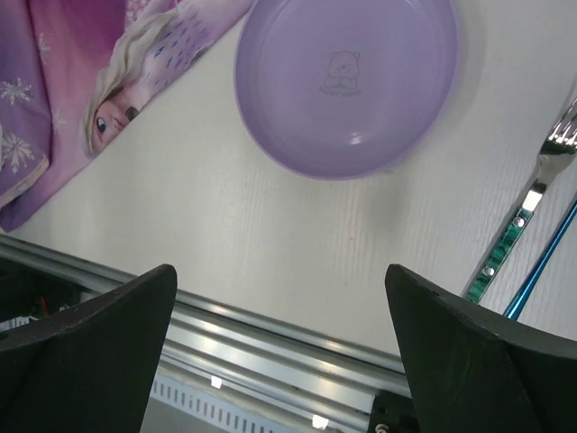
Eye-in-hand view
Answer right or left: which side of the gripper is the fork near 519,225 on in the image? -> Right
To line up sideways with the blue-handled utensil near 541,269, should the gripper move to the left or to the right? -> Right
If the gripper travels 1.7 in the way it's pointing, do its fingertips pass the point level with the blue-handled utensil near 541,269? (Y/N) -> N
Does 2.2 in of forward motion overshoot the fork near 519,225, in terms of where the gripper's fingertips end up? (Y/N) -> N
